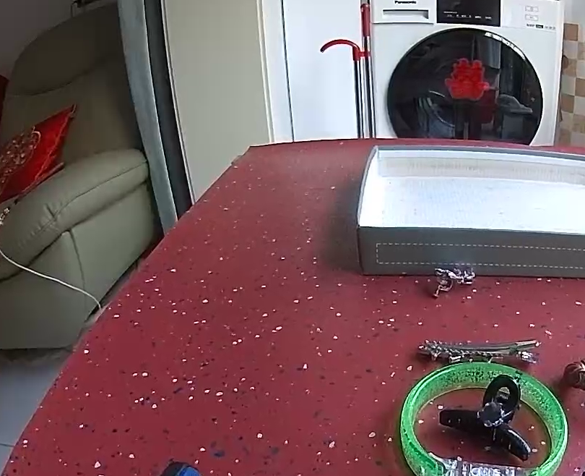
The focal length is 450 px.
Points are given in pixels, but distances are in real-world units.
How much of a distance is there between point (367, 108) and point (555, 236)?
1.009m

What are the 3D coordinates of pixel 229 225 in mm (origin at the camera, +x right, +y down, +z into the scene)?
(-61, -13, 427)

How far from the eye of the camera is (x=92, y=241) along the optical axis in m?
1.054

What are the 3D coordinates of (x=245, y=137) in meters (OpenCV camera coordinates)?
(-0.135, -0.276, 1.195)

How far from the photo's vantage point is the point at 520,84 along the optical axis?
122.7cm

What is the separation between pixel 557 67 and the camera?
3.876 ft

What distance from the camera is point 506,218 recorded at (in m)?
0.348

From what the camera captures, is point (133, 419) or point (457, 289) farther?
point (457, 289)

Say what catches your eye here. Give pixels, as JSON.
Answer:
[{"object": "green bangle", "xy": [420, 415]}]

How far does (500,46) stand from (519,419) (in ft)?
4.374

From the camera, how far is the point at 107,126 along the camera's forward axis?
1373mm

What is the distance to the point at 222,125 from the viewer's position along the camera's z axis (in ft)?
3.903

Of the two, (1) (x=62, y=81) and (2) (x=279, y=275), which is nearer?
(2) (x=279, y=275)

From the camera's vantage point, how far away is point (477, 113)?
4.258 ft

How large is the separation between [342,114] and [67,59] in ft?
3.393

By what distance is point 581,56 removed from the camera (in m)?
1.192

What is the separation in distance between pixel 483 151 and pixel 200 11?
0.910 meters

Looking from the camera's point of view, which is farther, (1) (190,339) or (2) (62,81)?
(2) (62,81)
